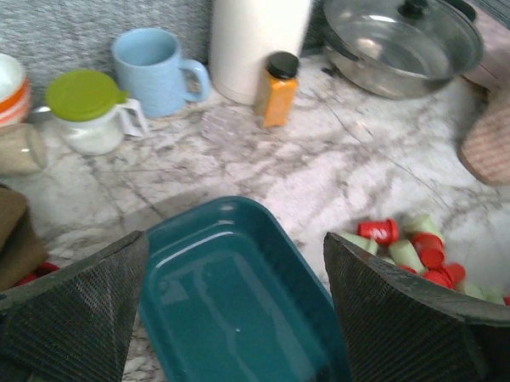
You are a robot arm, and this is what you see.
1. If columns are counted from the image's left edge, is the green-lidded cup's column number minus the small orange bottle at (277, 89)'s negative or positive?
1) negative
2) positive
1
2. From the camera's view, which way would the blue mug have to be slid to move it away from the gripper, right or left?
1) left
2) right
1
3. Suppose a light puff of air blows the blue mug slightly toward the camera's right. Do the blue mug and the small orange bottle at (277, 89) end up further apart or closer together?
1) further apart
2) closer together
2
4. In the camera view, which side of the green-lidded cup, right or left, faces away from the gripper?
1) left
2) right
1
